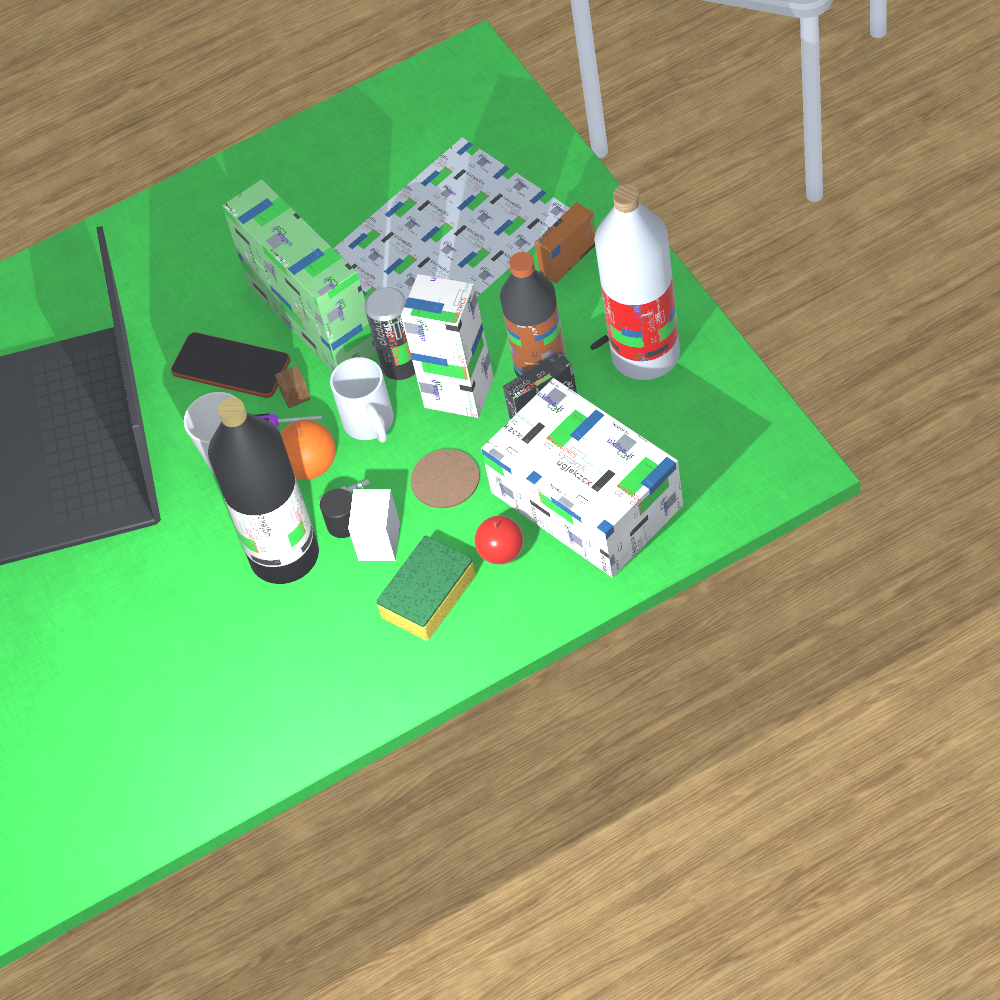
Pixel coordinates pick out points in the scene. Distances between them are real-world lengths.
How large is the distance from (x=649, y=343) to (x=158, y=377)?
2.143ft

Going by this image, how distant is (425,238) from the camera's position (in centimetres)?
337.3

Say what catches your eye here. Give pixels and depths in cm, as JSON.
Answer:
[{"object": "phone", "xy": [230, 364], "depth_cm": 328.5}, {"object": "mug", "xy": [362, 399], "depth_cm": 313.1}]

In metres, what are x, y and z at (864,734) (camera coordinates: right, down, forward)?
(0.526, 0.338, 3.642)

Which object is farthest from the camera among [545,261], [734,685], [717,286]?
[717,286]

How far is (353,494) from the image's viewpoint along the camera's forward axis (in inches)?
120.81

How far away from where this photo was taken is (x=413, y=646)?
3026mm

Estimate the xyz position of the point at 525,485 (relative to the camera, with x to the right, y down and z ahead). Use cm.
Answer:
(3.1, -1.7, 303.5)

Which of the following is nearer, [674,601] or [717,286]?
[674,601]

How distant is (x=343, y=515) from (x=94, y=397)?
416 mm

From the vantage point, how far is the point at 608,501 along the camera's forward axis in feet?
9.796

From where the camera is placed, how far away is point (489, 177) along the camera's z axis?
3.418m

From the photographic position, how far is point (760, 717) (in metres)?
3.678

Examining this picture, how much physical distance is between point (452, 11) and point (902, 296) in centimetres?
103.2

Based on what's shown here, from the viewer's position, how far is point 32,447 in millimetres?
3246

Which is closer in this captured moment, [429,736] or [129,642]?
[129,642]

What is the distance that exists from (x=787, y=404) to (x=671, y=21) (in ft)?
4.906

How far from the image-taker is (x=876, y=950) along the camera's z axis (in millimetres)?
3459
